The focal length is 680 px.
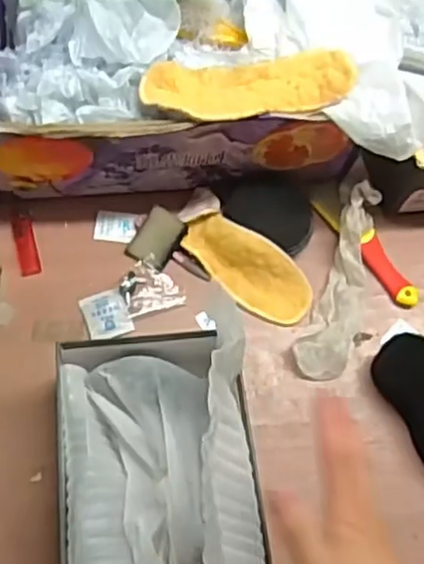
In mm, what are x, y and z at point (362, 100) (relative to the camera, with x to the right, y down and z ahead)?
(140, -169, 635)

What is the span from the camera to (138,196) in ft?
2.467

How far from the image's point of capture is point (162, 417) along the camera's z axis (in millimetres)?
570

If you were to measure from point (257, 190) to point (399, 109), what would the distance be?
0.173m

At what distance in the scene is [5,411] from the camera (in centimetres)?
64.3

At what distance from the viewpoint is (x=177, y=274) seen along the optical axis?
71.6 centimetres

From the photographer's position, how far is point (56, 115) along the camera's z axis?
2.032ft

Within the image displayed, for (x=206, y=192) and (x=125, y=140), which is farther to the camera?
(x=206, y=192)

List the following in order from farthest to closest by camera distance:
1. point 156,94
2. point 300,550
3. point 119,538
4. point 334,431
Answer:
point 156,94 → point 119,538 → point 334,431 → point 300,550

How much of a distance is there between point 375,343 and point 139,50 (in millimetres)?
375

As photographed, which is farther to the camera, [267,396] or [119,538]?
[267,396]

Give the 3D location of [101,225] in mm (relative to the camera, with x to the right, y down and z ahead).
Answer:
(-121, -62, 733)

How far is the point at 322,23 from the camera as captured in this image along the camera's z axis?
64.8 centimetres

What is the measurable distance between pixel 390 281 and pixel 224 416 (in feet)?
1.016

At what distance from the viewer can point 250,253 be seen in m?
0.708

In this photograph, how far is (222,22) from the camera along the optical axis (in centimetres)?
68.9

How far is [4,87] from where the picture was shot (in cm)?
63.7

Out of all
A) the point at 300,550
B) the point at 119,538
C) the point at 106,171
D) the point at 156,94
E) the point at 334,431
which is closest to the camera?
the point at 300,550

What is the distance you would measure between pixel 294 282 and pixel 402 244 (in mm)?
149

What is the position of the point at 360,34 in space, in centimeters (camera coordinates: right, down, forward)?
(14.3, -23.8, 65.0)

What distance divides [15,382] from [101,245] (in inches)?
6.58

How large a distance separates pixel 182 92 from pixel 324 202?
20.8 cm

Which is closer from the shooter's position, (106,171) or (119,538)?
(119,538)
